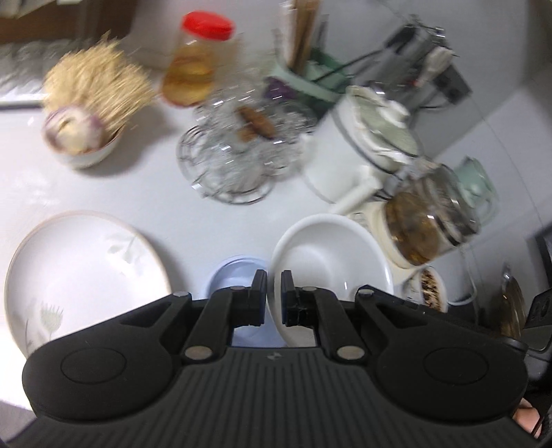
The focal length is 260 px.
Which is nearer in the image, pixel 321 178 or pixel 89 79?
pixel 89 79

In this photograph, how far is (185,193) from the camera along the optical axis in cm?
35.5

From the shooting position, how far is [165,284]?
0.233 m

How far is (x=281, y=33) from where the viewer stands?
14.04 inches

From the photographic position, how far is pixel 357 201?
0.401m

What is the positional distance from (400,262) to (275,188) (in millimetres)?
278

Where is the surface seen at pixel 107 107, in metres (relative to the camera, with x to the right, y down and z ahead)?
(-0.209, -0.136, 0.250)

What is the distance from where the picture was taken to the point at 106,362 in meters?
0.047

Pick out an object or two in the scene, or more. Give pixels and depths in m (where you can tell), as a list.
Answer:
- white bowl (331, 255): 0.209 m
- counter (173, 193): 0.345 m
- large flower-patterned plate (86, 272): 0.228 m
- glass kettle (431, 224)
- pale blue dish (238, 272): 0.329 m

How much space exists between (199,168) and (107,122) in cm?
15.9

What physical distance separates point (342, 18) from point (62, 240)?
604 mm

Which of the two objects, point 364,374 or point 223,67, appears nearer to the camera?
point 364,374

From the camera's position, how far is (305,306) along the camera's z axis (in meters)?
0.105

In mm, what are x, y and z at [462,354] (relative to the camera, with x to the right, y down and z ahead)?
(51, 38, 49)

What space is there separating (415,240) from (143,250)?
1.408ft

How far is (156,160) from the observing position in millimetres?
354

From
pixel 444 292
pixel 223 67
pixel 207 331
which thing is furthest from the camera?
pixel 444 292

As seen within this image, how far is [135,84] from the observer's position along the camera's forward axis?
0.271 meters
